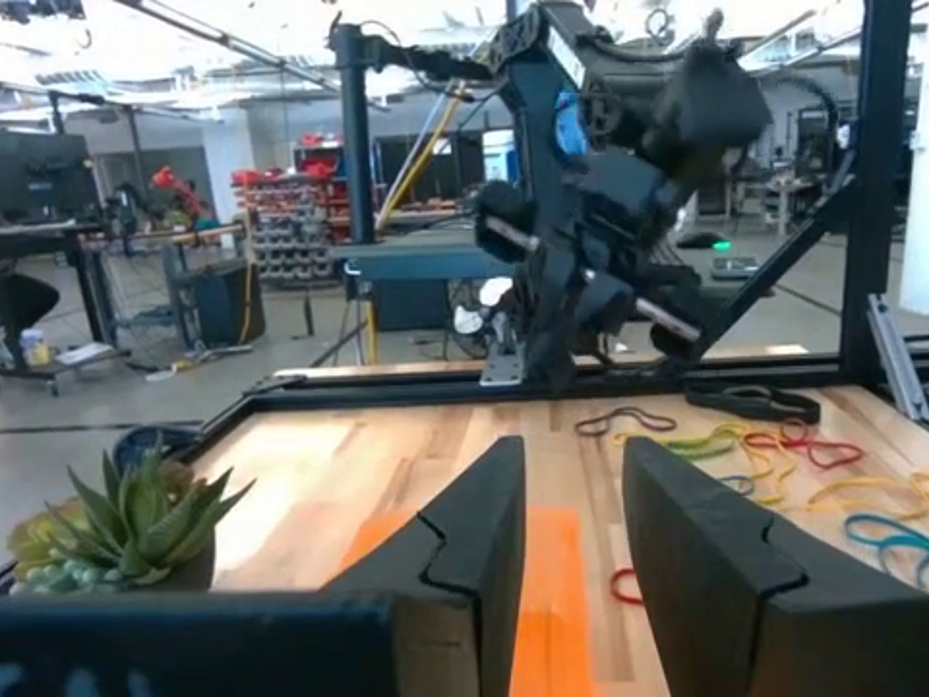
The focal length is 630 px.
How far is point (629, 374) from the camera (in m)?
0.739
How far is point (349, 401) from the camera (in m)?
0.750
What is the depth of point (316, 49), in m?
4.295
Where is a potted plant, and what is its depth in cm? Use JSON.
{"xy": [122, 541], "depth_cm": 33.1}
